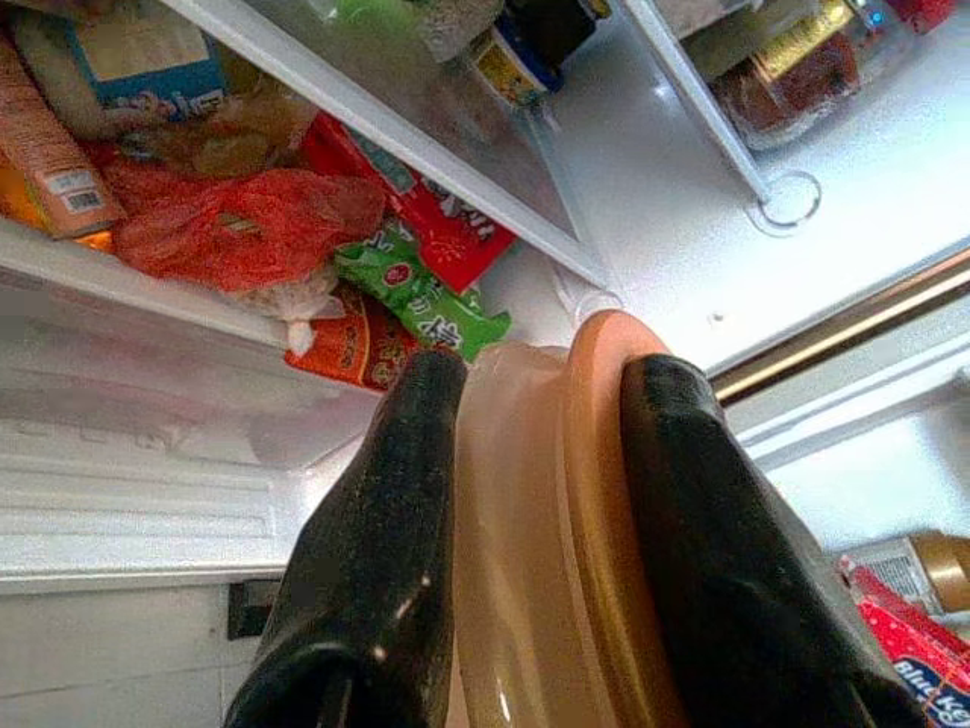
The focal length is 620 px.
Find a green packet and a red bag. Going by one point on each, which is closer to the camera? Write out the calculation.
Green packet: pixel (382, 264), depth: about 51.6 cm
Red bag: pixel (244, 234), depth: about 44.8 cm
Compare the depths: 44.8 < 51.6
Closer: red bag
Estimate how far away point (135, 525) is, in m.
0.652
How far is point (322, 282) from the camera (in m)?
0.499
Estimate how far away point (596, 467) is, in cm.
7.4
